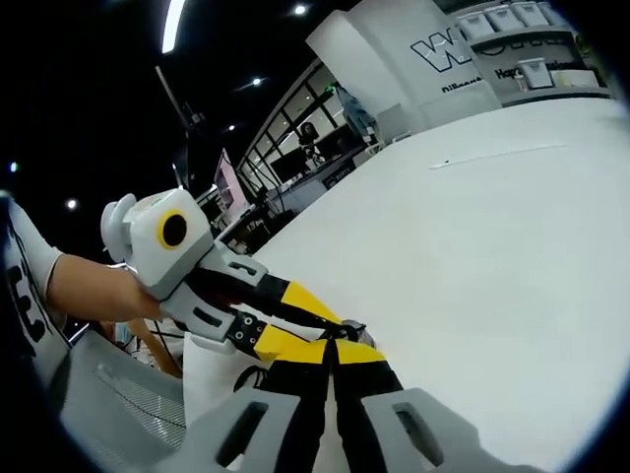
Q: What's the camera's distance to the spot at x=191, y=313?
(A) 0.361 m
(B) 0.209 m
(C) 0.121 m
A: C
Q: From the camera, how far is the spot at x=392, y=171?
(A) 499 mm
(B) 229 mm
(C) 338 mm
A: A
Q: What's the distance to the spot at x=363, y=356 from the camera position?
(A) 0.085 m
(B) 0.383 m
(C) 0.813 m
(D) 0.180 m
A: A
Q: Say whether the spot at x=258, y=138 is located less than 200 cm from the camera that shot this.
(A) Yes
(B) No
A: B
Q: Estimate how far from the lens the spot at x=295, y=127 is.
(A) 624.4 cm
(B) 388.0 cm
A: B
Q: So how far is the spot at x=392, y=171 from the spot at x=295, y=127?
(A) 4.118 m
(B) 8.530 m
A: A
